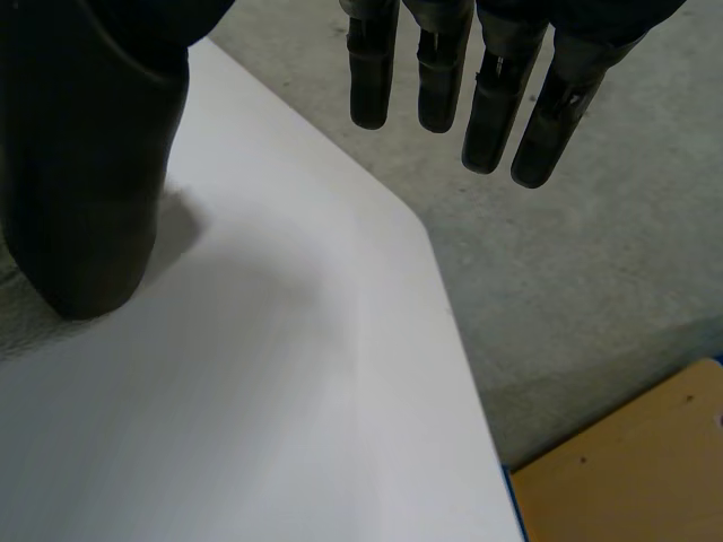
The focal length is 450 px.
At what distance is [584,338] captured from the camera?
757 mm

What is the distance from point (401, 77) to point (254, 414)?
484mm

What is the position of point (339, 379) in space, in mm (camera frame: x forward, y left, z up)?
(225, 9, -57)

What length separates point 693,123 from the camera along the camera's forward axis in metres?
0.572

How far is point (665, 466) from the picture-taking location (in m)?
0.671

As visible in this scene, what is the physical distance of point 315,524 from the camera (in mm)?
158

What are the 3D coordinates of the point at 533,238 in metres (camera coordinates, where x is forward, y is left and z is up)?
(0.660, -0.262, 0.042)

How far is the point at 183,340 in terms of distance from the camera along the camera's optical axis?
0.169m

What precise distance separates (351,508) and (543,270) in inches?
23.49

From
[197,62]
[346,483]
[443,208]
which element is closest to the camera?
[346,483]

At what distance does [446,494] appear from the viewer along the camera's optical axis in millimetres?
230

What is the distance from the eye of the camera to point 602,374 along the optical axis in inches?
31.45

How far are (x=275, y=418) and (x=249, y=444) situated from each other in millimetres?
18

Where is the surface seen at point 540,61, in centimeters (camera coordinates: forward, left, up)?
(53.8, -22.3, 25.1)

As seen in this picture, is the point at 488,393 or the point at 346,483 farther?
the point at 488,393

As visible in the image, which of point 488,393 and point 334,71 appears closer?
point 334,71

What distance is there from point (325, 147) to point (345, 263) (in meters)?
0.262

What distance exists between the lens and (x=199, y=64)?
436mm

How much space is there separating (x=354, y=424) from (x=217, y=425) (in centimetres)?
7.5

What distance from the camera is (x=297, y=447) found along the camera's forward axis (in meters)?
0.176

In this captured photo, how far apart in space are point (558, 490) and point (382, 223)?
2.119 feet

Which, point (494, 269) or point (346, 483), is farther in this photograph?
point (494, 269)

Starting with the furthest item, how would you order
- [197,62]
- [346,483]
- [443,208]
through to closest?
[443,208]
[197,62]
[346,483]
